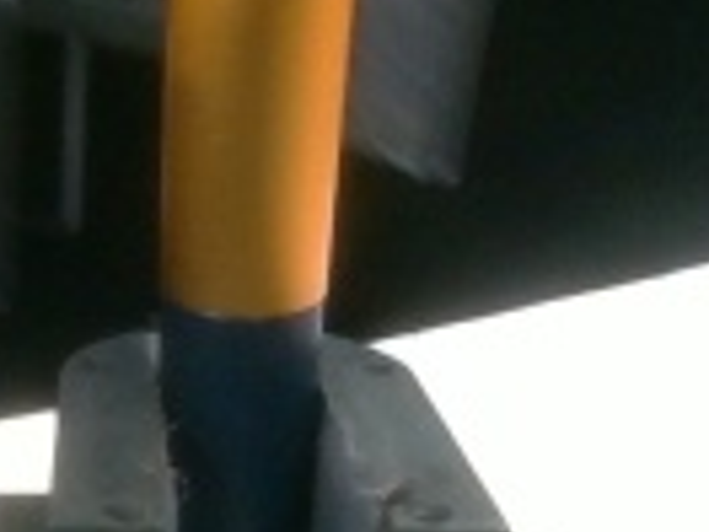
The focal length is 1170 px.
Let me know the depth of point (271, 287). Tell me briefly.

7.9 centimetres.

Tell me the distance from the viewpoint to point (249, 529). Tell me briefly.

Approximately 8.7 centimetres.

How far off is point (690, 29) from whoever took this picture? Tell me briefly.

Looks like 129.2 centimetres.

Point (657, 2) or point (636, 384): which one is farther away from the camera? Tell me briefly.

Point (657, 2), by depth.

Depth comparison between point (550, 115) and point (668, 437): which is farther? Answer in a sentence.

Point (550, 115) is the farther one.

